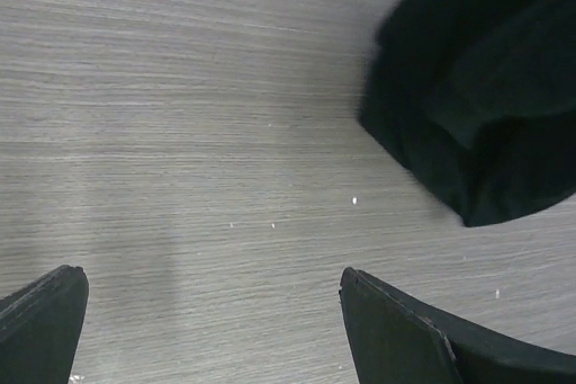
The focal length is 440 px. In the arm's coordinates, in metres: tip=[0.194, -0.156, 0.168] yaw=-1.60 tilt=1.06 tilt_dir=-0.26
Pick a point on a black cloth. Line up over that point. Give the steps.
Black cloth: pixel (500, 150)
Spot straight below the gripper: (124, 284)
Error right in the picture: about 0.271 m
Error up in the picture: about 0.103 m
Picture right, in the arm's axes = (cos(yaw), sin(yaw)) = (cos(-1.60), sin(-1.60)) = (-0.029, -1.000)
Picture up, in the arm's axes = (-sin(yaw), cos(yaw)) = (1.000, -0.029)
Move = error right * picture right + error up * picture up = 0.271 * (-0.029, -1.000) + 0.103 * (1.000, -0.029) = (0.095, -0.274) m
Target = tip + move = (0.194, -0.156) + (0.095, -0.274) = (0.289, -0.430) m
Length of the move = sqrt(0.095^2 + (-0.274)^2) = 0.290 m
Lined up before moving (within 0.02 m)? 0.290 >= 0.02, so no
